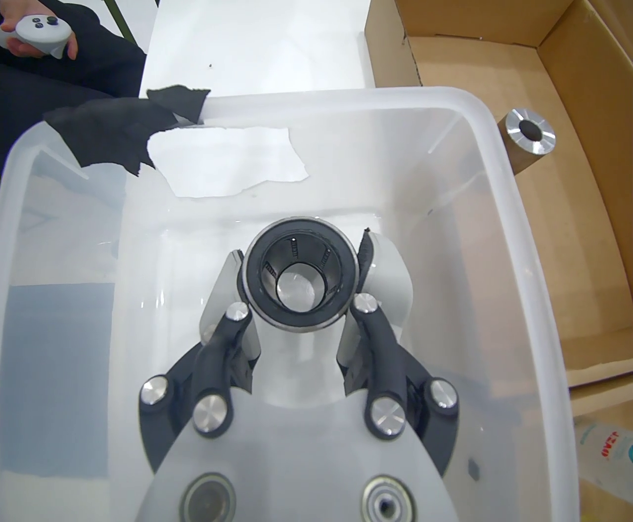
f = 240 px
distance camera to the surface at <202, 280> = 171 millimeters
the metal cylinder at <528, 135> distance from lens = 146 millimeters
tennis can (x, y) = Tennis can not found
